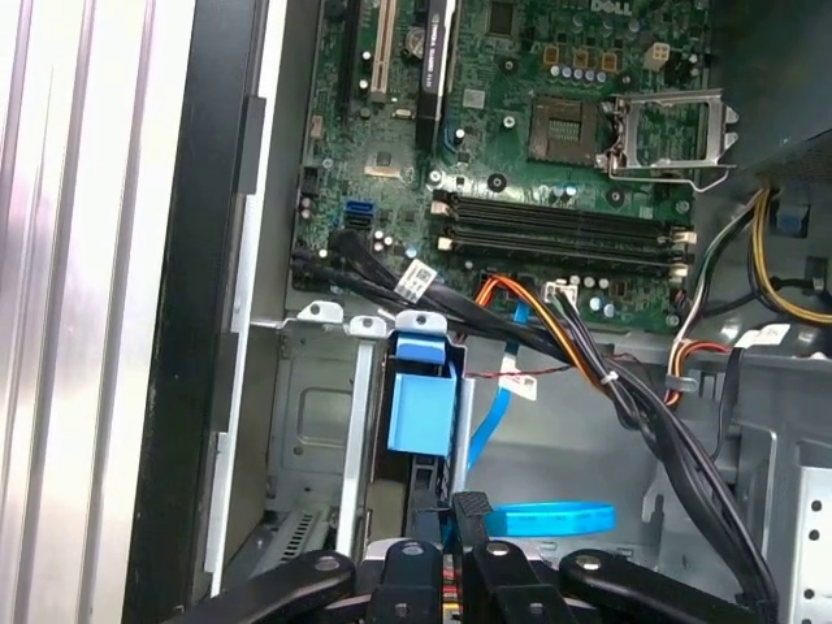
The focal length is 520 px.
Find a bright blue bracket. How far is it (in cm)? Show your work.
Position in the image: (562, 519)
Opposite edges: (549, 502), (551, 535)
Size in the image = sqrt((551 - 549)^2 + (535 - 502)^2) = 33 px
Actual size: about 1.2 cm
Distance = focal length * actual size / size in the image = 520 * 1.2 / 33 = 18.9 cm
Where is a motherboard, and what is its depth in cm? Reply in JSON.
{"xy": [475, 143], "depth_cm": 31.8}
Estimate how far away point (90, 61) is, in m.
0.329
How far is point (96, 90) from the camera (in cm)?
32.9
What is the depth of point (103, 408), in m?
0.326
